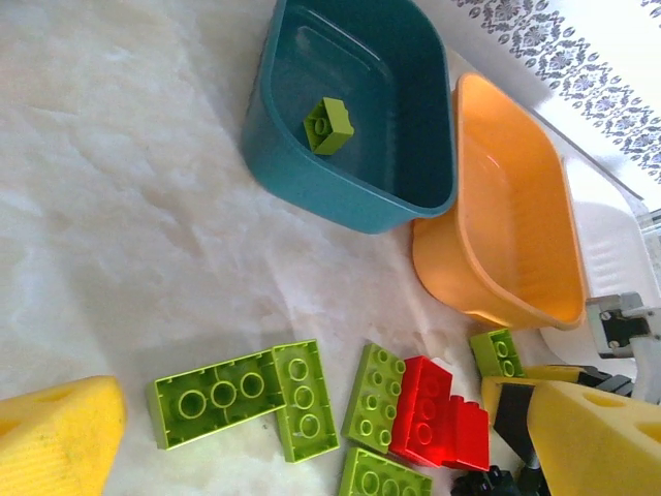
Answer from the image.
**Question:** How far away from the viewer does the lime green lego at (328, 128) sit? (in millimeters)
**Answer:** roughly 308 mm

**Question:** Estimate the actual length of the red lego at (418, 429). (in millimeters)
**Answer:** roughly 66 mm

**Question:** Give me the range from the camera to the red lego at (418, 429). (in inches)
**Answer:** roughly 10 in

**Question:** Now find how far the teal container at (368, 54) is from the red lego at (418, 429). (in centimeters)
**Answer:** roughly 35 cm

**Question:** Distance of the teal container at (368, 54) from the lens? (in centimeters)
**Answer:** roughly 41 cm

